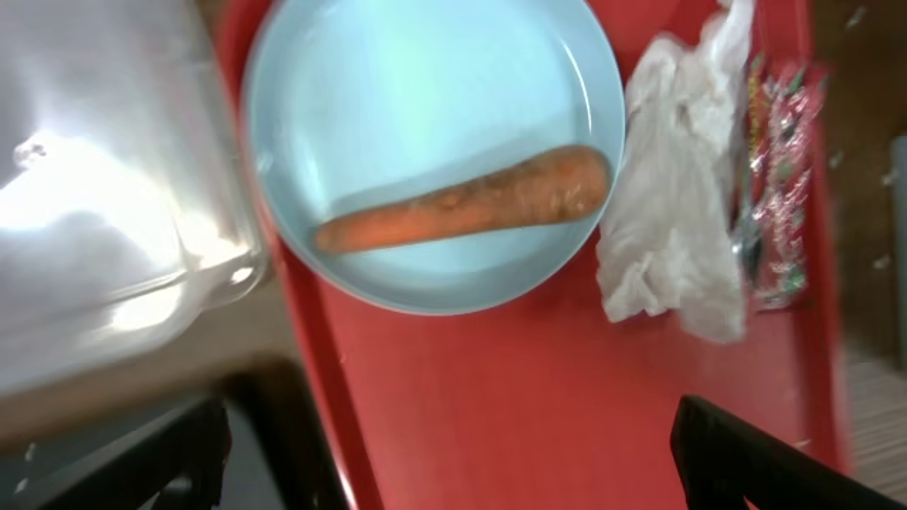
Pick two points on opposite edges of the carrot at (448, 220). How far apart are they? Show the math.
Real span: about 13.0 cm
Endpoints: (351, 252), (605, 171)
Span in the image = sqrt((605 - 351)^2 + (252 - 171)^2) = 267 px
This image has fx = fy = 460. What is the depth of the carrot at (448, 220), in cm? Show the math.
Distance from the camera = focal length * real span / span in the image = 460 * 13.0 / 267 = 22.4 cm
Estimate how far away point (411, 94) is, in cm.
23.7
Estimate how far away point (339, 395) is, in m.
0.253
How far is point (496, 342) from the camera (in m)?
0.265
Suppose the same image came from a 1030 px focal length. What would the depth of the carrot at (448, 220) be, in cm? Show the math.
Distance from the camera = focal length * real span / span in the image = 1030 * 13.0 / 267 = 50.1 cm
